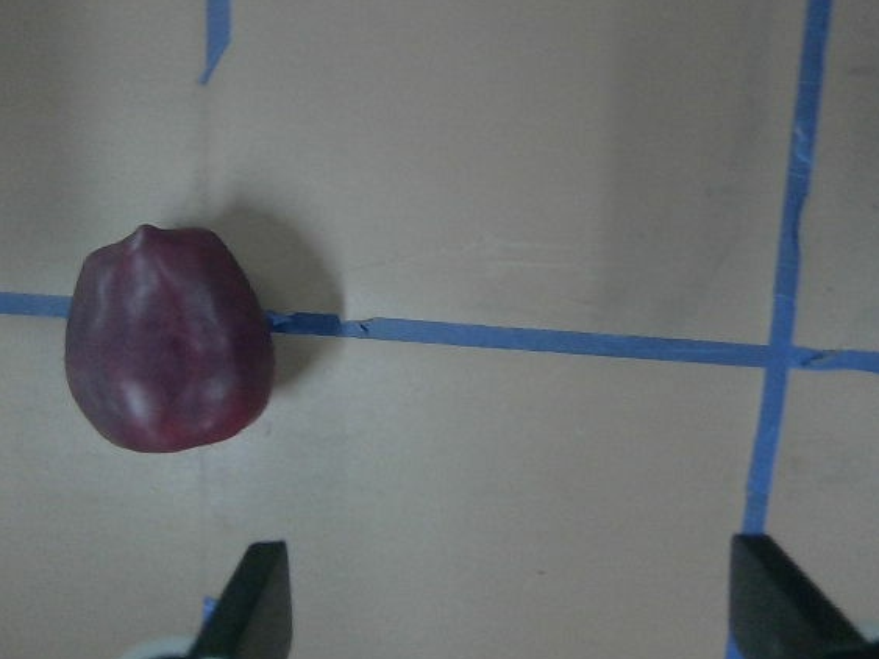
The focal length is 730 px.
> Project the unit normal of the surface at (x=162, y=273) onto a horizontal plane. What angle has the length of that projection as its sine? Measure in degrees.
20°
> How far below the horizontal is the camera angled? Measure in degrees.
77°
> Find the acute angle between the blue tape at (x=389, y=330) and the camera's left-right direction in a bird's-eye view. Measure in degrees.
3°
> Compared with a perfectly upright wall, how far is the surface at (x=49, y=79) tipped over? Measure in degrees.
90°
